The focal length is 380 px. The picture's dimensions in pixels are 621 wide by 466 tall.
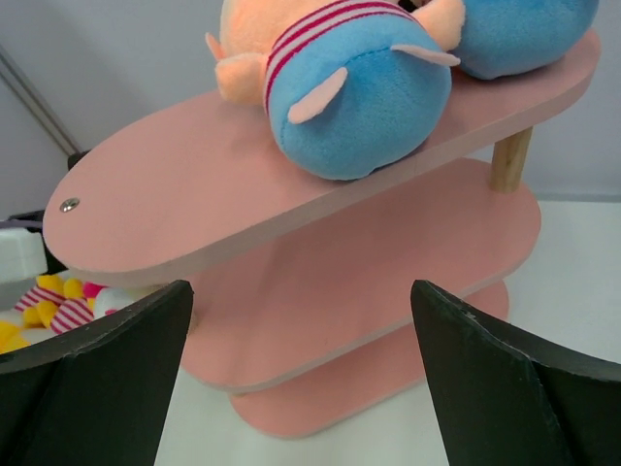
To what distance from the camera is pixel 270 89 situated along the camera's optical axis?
0.618ft

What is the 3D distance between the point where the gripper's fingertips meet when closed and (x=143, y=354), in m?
0.063

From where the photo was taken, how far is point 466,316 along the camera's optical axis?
0.342 feet

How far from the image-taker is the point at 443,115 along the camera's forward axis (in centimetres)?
22.8

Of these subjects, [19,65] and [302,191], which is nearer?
[302,191]

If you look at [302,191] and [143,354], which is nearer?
[143,354]

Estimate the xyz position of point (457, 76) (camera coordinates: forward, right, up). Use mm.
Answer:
(251, 98, 107)

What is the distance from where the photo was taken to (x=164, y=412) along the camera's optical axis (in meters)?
0.121

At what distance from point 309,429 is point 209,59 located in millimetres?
566

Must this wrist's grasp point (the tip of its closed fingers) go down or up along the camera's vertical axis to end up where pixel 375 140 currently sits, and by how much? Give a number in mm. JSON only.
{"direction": "up", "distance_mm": 64}

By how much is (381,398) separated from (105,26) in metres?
0.705

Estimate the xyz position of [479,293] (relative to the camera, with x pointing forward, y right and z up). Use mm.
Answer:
(504, 226, -76)

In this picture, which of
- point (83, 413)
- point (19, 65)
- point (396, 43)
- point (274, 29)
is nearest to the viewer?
point (83, 413)

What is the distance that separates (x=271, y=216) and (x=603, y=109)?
0.546 metres

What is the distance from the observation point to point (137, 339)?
10.0 cm

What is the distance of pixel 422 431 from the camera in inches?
17.13

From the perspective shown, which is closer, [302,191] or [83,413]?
[83,413]

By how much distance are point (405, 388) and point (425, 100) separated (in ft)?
1.254

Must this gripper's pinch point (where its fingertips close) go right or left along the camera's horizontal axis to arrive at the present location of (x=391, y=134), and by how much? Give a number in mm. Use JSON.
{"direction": "right", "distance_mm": 41}

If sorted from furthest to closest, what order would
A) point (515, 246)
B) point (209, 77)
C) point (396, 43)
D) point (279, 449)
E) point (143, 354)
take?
point (209, 77)
point (279, 449)
point (515, 246)
point (396, 43)
point (143, 354)

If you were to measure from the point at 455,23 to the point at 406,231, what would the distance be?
0.218m

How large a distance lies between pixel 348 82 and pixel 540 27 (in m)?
0.126

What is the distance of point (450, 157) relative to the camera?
0.220 metres

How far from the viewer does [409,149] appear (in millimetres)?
191

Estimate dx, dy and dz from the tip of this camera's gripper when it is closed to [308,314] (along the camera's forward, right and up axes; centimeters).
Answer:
(20.0, 0.2, -5.1)

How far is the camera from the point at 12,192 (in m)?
0.762

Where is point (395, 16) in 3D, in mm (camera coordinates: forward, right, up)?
(171, 39, 100)
